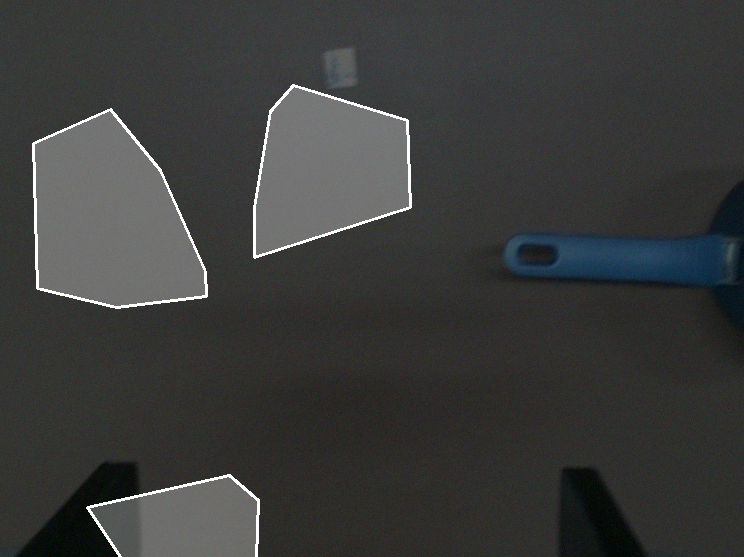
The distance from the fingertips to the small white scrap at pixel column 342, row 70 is 44.9cm.
